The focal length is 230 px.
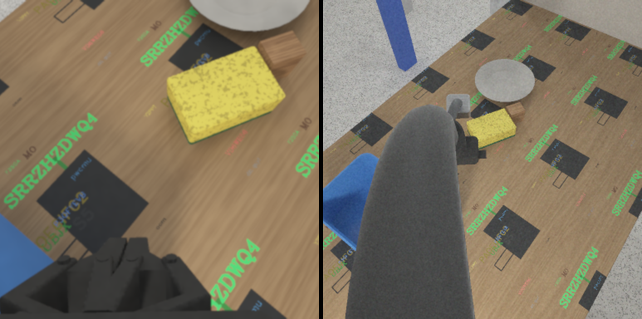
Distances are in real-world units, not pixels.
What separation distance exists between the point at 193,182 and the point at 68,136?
143mm

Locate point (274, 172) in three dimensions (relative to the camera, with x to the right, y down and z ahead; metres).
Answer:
(0.118, 0.014, 0.230)

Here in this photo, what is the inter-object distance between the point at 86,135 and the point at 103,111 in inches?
1.26

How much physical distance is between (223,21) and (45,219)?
29.1 centimetres

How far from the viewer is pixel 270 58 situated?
0.22 metres

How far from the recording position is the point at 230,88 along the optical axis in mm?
218

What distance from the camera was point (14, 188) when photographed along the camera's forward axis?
238 mm

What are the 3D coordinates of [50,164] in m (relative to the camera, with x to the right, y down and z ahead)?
(-0.115, 0.005, 0.243)

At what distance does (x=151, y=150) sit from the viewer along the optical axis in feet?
0.80

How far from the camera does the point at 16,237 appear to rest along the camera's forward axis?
21.3 centimetres

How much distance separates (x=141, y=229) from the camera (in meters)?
0.22

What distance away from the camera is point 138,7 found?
29.3 cm

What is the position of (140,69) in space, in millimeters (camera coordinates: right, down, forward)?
(-22, -106, 269)

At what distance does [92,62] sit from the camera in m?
0.27

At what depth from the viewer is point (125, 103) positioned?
10.16 inches

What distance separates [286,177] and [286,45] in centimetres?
13.2
